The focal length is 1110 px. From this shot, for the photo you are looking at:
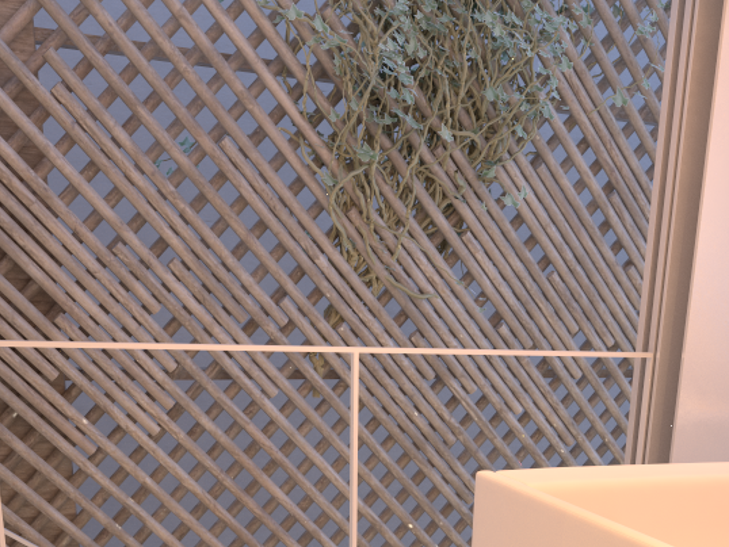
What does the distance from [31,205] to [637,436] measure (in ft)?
5.51

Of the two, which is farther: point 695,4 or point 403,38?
point 403,38

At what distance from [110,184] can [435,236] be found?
1537mm

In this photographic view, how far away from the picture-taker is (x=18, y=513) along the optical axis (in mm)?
3140

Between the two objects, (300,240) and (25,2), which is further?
(300,240)

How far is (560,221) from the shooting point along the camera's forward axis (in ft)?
12.3

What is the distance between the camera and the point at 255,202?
3338 mm

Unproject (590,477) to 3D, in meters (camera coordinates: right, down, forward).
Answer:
(0.31, 0.26, 1.57)

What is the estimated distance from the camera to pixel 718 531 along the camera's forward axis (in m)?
1.58

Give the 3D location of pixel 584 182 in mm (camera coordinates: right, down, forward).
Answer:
(686, -267, 3819)

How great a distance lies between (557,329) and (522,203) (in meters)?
0.39

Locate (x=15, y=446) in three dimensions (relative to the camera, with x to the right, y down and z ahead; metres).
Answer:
(-0.91, 0.43, 3.06)

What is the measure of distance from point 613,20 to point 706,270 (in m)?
1.93

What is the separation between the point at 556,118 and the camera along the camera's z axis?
3.74 metres

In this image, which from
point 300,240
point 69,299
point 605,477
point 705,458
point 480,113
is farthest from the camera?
point 480,113

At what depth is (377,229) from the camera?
3.50 meters

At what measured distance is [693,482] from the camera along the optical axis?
5.23 feet

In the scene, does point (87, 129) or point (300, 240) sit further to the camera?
point (300, 240)

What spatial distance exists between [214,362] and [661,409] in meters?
1.59

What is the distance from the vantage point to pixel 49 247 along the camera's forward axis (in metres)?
3.11

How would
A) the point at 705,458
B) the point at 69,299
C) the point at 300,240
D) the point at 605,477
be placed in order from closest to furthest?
the point at 605,477, the point at 705,458, the point at 69,299, the point at 300,240

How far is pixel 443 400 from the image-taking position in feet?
16.8

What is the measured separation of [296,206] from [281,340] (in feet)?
1.14
